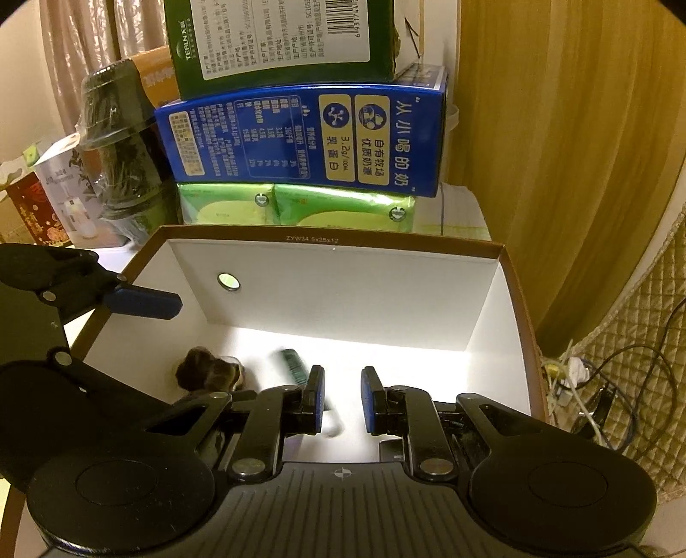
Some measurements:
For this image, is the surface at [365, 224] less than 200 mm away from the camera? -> no
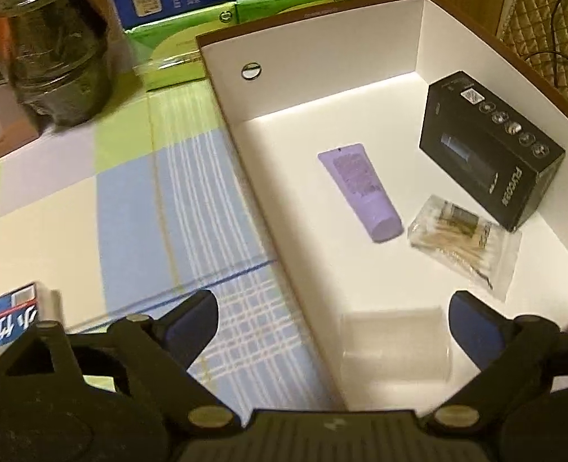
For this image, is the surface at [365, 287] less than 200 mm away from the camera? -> no
